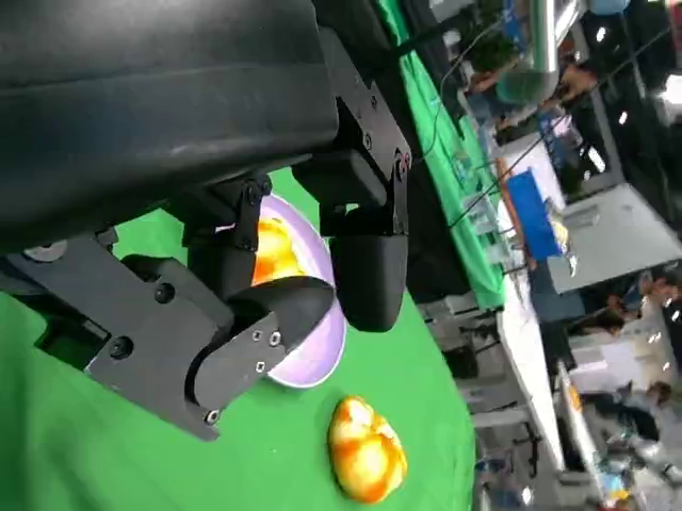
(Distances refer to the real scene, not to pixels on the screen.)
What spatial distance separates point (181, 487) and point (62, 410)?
93 millimetres

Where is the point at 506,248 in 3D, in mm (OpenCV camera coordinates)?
(413, -22, 1084)

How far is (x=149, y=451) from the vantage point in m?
0.263

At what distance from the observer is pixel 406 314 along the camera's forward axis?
71.4 centimetres

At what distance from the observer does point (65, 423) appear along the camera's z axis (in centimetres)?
22.7

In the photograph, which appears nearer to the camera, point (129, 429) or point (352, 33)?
point (129, 429)

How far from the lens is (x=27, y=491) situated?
0.204m

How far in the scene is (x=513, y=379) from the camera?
127.9cm

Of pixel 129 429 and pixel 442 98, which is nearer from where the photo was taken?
pixel 129 429

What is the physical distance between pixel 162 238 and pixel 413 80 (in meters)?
0.729

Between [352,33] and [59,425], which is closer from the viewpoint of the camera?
[59,425]

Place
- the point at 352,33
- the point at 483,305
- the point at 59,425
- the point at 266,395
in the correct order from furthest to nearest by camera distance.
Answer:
the point at 483,305 → the point at 352,33 → the point at 266,395 → the point at 59,425

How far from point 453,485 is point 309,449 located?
0.364 metres

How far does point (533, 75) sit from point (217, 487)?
139.1 centimetres

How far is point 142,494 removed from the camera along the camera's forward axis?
24.9 cm

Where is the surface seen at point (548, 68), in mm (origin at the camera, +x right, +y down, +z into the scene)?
(602, -566, 1242)

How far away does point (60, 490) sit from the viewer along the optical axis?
21.5 centimetres

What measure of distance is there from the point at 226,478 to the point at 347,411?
0.158 meters

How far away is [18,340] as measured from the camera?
22.2cm

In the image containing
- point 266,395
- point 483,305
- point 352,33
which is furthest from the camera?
point 483,305

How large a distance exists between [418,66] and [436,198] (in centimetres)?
30.5

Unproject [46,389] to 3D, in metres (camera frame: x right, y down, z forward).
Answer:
(-0.163, 0.072, 0.225)

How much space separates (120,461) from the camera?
245 millimetres
